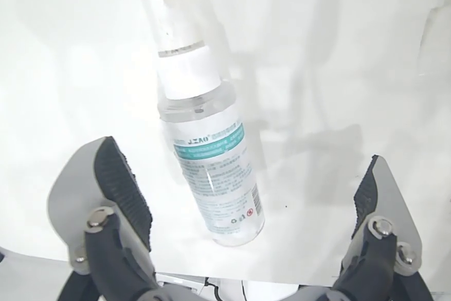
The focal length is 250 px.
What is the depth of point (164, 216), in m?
0.188
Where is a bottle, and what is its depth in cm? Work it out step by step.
Location: (199, 114)
Endpoints: (162, 121), (235, 103)
Apparent size = √((235 − 162)² + (121 − 103)²) = 75 px
True size ≈ 3.5 cm
Distance = focal length × true size ÷ apparent size = 250 × 3.5 ÷ 75 = 11.7 cm
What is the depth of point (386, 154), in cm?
16.2
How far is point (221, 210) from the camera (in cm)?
13.6
